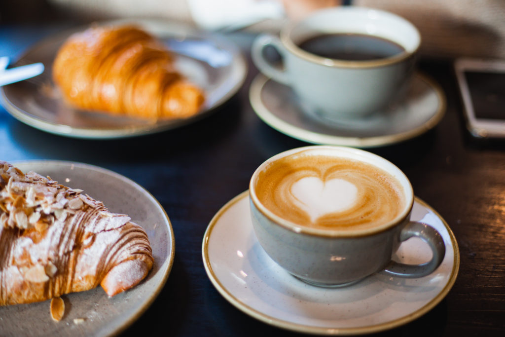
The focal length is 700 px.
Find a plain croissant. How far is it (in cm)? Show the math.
Location: (124, 74)
Edges: (57, 55), (202, 100)
Apparent size = √((202 − 57)² + (100 − 55)²) = 152 px
Actual size ≈ 13.2 cm
Depth = focal length × actual size ÷ apparent size = 700 × 13.2 ÷ 152 = 60.8 cm
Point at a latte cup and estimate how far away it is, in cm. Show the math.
Location: (337, 215)
Edges: (250, 189), (444, 248)
Apparent size = √((444 − 250)² + (248 − 189)²) = 203 px
Actual size ≈ 11.4 cm
Depth = focal length × actual size ÷ apparent size = 700 × 11.4 ÷ 203 = 39.3 cm
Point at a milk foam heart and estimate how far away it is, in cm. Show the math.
Location: (323, 195)
Edges: (292, 194), (357, 195)
Apparent size = √((357 − 292)² + (195 − 194)²) = 65 px
Actual size ≈ 3.8 cm
Depth = focal length × actual size ÷ apparent size = 700 × 3.8 ÷ 65 = 40.9 cm
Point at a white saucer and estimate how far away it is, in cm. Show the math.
Location: (356, 131)
Edges: (256, 113), (441, 118)
Apparent size = √((441 − 256)² + (118 − 113)²) = 185 px
Actual size ≈ 14.7 cm
Depth = focal length × actual size ÷ apparent size = 700 × 14.7 ÷ 185 = 55.6 cm
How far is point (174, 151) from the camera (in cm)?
53.6
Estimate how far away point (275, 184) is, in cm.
41.5
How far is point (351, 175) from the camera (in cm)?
42.4
